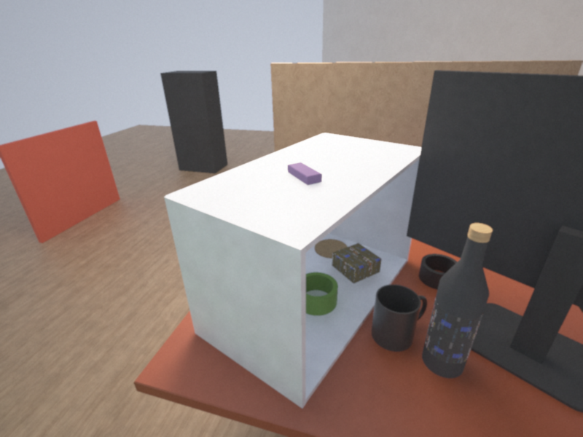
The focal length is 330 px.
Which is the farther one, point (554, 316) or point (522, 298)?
point (522, 298)

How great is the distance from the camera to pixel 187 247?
583mm

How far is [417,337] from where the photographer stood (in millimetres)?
692

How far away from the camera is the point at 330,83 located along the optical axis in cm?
109.3

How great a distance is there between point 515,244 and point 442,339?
0.22 m

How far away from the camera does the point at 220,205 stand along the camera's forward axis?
52.6cm

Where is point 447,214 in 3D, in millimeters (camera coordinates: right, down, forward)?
(328, -8, 684)

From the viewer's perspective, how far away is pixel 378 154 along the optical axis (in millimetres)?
745

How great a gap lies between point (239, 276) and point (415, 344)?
1.354 ft

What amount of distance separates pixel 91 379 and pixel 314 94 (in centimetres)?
151.2

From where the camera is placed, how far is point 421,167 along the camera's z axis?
69.3cm

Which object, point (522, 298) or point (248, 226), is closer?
point (248, 226)

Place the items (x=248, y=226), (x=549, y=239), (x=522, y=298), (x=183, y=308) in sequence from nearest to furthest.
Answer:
(x=248, y=226) → (x=549, y=239) → (x=522, y=298) → (x=183, y=308)

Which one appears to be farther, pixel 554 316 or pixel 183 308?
pixel 183 308

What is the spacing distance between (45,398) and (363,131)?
1.66 m

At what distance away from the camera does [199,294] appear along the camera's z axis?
62.9 cm

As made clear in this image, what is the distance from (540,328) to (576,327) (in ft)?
0.65

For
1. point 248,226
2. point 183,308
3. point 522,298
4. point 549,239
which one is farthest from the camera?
point 183,308

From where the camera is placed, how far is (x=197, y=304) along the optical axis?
0.65 metres

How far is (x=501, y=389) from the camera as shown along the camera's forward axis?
58.6cm

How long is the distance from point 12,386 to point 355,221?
5.328ft

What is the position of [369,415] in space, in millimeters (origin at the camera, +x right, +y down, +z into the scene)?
(132, 332, 550)

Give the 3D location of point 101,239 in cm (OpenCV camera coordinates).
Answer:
(-143.4, 16.2, 246.5)
